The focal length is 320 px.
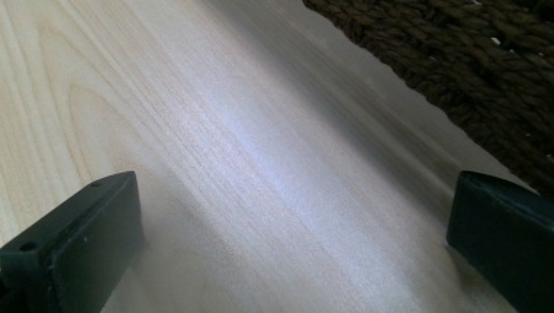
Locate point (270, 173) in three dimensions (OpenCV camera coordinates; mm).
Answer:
(-2, 6, 106)

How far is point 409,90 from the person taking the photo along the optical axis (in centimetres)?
12.3

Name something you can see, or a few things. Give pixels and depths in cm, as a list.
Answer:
- basket wall (482,70): 9.6 cm

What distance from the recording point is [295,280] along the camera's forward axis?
0.296 feet

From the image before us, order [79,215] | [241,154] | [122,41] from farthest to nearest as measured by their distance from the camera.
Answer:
[122,41], [241,154], [79,215]

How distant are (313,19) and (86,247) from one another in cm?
12.5

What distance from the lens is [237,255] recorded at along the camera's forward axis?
0.306 ft

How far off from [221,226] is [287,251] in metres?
0.022

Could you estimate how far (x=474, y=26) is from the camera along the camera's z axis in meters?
0.091

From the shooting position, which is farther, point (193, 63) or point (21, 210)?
point (193, 63)

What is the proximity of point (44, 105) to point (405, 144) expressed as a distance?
135 millimetres

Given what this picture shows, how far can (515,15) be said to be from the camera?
0.082 meters

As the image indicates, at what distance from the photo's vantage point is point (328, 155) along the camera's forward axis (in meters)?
0.109

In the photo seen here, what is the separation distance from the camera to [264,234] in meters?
0.096

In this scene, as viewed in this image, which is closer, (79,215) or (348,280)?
(79,215)

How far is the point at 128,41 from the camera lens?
13.4cm

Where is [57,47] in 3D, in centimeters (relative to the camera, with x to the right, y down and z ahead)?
(-9.4, -4.7, 13.2)

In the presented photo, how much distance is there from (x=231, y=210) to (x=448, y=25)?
0.288ft
